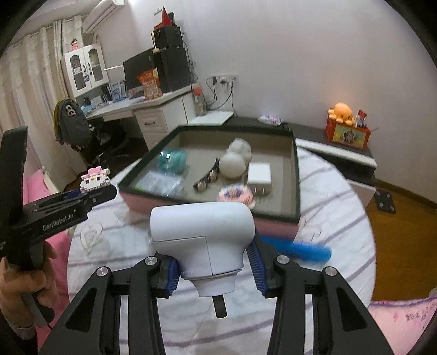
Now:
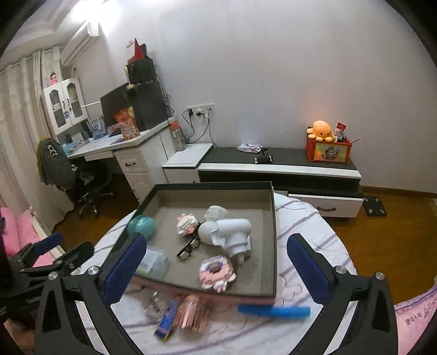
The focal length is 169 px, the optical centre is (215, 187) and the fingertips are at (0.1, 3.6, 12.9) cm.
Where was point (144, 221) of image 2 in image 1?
[164, 152]
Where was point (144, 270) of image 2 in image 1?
[160, 194]
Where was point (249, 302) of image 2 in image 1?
[268, 230]
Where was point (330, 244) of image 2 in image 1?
[348, 197]
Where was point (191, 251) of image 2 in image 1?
[209, 183]
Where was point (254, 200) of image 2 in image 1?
[276, 147]
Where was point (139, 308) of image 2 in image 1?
[144, 237]
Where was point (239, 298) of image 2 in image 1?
[259, 220]
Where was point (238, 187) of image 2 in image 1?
[262, 131]
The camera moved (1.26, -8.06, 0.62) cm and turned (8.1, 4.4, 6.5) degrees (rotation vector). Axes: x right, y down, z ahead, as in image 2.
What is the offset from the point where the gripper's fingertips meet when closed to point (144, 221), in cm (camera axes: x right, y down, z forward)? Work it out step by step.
Same point in image 1: (164, 152)
Lens distortion: too large to triangulate
Estimated depth ≈ 32.2 cm
Right of the camera ≈ -14.6 cm
Down from the camera ≈ 7.0 cm
Offset = (right, down, depth) - fingertips = (-14.6, 7.0, 32.2) - (0.1, 3.6, 12.9) = (-14.7, 3.4, 19.3) cm
Would the fingertips close on that exact spot? no
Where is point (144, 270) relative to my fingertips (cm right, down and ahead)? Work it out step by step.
Same point in image 1: (160, 194)
Lens distortion: too large to triangulate
Estimated depth ≈ 23.7 cm
Right of the camera ≈ -11.8 cm
Down from the camera ≈ 13.7 cm
Offset = (right, down, depth) - fingertips = (-11.8, 13.7, 23.7) - (0.1, 3.6, 12.9) = (-11.9, 10.1, 10.8) cm
Would the fingertips close on that exact spot? no
